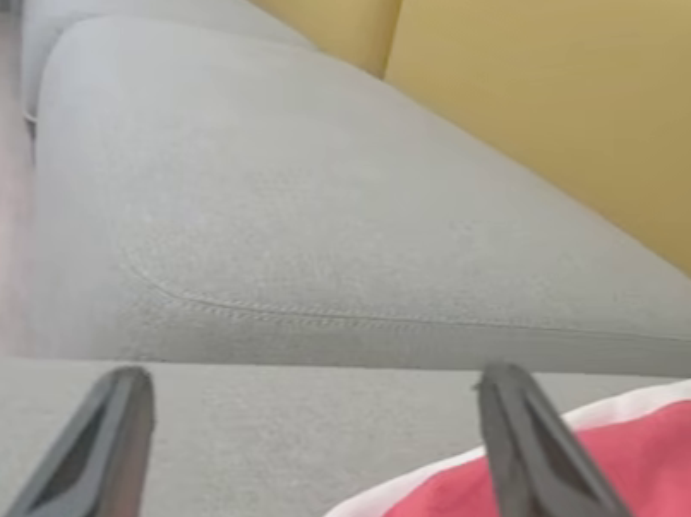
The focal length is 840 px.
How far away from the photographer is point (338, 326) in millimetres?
556

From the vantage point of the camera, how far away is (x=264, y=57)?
49.12 inches

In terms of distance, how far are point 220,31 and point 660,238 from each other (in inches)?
33.94

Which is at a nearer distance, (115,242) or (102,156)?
(115,242)

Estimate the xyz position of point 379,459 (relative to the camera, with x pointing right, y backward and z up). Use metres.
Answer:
(0.013, -0.315, -0.077)

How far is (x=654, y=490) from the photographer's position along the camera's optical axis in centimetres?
31.2

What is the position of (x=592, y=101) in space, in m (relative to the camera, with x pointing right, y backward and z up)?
(0.301, -1.053, 0.190)

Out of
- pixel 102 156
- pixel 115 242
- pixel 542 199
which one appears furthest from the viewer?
pixel 542 199

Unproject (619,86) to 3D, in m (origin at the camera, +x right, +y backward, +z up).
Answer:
(0.319, -1.009, 0.200)

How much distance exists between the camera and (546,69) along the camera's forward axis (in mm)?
1157

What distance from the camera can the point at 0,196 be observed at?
1527 millimetres

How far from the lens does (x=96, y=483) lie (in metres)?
0.079

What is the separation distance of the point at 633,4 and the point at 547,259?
1.534 feet

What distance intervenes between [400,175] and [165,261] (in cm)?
28.7

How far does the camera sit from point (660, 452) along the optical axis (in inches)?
12.93

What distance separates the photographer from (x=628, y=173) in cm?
97.1

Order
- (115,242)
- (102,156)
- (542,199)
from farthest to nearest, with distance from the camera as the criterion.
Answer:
(542,199) → (102,156) → (115,242)

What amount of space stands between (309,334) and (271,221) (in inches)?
4.24

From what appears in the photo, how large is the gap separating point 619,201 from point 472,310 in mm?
443

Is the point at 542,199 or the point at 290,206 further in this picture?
the point at 542,199

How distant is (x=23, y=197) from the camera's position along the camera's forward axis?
154.1 centimetres

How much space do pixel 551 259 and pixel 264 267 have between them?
257mm
